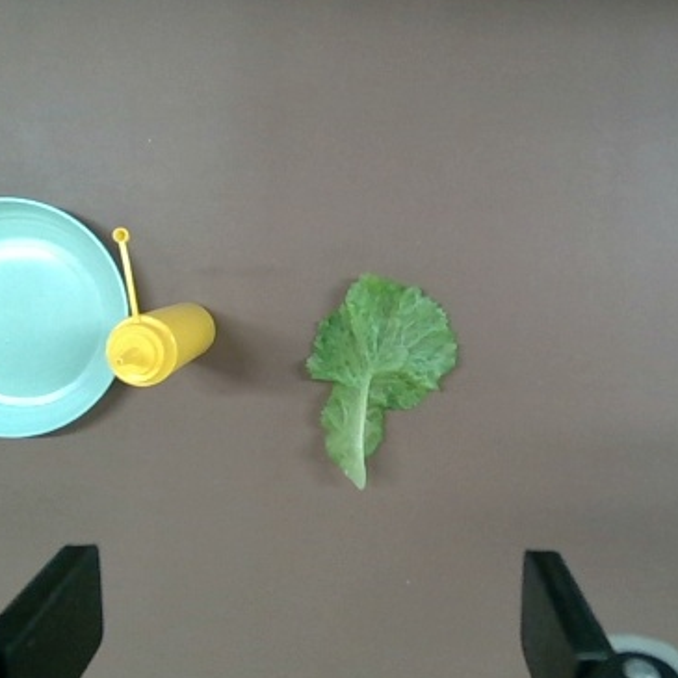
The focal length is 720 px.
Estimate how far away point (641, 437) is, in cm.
62.2
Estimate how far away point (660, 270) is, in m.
0.614
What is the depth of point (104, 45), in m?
0.598
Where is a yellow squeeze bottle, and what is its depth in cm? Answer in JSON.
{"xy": [149, 346], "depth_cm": 46.3}
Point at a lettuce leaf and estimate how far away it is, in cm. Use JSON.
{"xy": [385, 348], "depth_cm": 60.0}
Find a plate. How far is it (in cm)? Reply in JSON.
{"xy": [4, 299], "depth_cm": 60.3}
